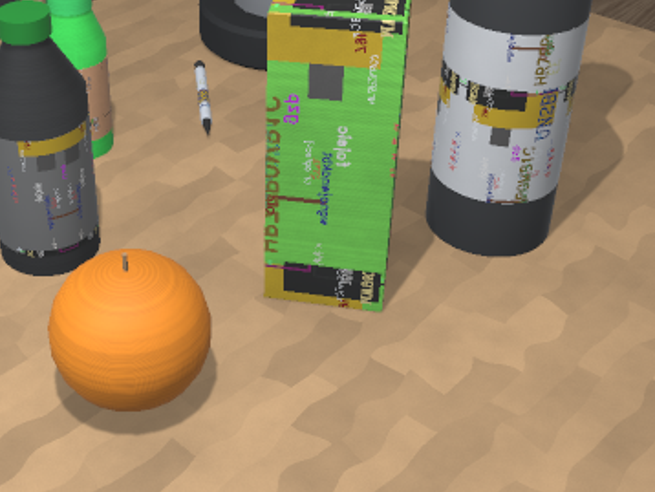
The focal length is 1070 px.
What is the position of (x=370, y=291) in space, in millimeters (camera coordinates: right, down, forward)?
(24, 25, 620)

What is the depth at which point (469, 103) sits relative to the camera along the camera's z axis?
0.620 m

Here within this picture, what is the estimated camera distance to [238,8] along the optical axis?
2.830 feet

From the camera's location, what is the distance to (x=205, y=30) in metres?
0.864

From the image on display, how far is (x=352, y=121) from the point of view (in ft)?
1.816

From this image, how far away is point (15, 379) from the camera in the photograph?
0.569 meters

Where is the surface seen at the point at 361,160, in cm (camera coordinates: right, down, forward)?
(1.8, -4.5, 56.7)

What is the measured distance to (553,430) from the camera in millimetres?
567

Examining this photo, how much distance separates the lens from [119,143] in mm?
758

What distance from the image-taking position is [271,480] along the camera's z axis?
52.9cm

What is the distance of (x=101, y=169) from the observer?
0.731 meters
